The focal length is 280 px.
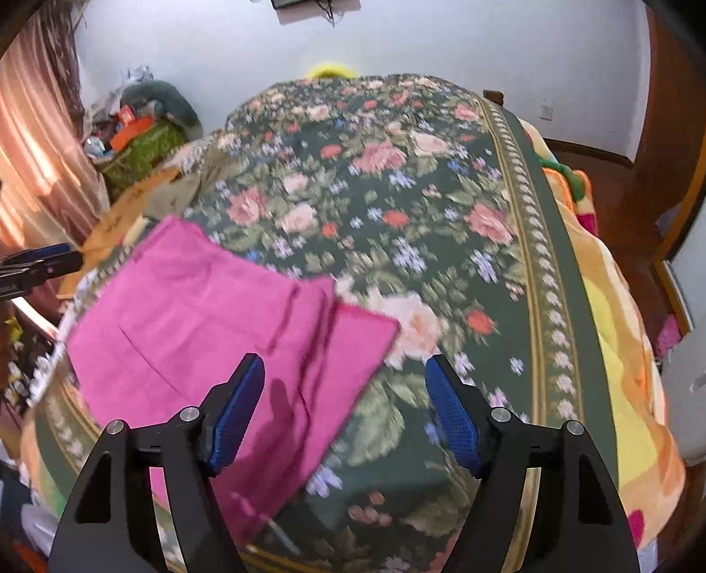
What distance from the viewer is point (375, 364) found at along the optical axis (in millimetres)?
154

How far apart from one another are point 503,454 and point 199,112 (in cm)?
193.6

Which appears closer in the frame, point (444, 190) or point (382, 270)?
point (382, 270)

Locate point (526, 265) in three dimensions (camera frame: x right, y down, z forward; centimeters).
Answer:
(14.7, -1.8, 20.0)

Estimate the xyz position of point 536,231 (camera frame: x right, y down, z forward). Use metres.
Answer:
(0.177, -0.054, 0.221)

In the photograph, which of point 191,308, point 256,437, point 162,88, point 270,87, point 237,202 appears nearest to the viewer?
point 256,437

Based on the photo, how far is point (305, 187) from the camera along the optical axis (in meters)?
0.31

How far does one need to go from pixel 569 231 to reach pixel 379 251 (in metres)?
0.21

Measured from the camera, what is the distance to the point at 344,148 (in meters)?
0.34

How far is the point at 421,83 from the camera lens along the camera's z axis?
446mm

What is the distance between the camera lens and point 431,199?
0.26m

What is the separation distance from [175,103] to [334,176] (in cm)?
158.9

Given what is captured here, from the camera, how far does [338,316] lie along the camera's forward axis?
0.18 meters

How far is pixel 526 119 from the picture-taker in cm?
117.0

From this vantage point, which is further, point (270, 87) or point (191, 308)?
point (270, 87)

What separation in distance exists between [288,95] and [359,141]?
17.27 inches

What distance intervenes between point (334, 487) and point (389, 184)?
0.892 ft

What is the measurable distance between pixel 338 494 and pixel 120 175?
72.44 inches

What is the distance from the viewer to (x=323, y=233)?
0.26 metres

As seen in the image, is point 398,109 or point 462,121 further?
point 398,109

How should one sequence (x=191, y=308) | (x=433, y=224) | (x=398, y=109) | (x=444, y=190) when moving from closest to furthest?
(x=191, y=308)
(x=433, y=224)
(x=444, y=190)
(x=398, y=109)

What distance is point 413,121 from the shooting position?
351mm

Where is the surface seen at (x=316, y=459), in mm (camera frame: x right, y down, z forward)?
(-17, 85, 116)
